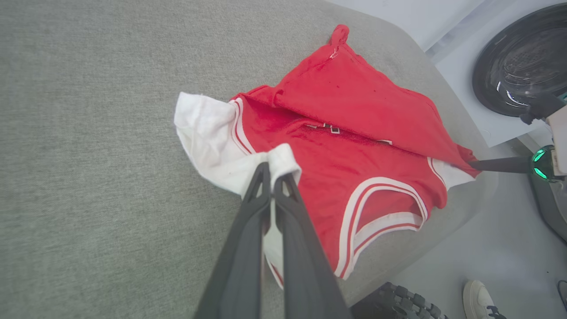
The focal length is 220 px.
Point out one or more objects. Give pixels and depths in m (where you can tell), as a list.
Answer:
- lettering (331, 128): 0.252 m
- white sleeve (208, 133)

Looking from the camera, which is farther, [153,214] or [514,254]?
[514,254]

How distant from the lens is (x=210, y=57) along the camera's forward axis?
0.747 feet

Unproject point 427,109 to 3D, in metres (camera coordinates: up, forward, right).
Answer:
(0.068, 0.340, 0.229)

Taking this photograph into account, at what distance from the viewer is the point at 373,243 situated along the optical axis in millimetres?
232

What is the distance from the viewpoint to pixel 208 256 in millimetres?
160

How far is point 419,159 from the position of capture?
0.302 metres

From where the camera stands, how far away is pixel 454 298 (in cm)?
61.2

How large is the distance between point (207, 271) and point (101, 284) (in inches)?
2.57

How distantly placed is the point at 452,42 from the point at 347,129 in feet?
3.591

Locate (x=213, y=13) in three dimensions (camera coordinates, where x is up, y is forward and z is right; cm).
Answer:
(17.1, 26.3, -8.5)

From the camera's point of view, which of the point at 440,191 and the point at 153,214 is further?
the point at 440,191

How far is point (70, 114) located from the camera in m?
0.152

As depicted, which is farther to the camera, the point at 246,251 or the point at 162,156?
the point at 162,156

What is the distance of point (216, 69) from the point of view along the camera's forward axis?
224 mm

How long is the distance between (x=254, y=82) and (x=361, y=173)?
15.7 centimetres

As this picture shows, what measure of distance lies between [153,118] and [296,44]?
0.217 meters

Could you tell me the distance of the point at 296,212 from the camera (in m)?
0.074
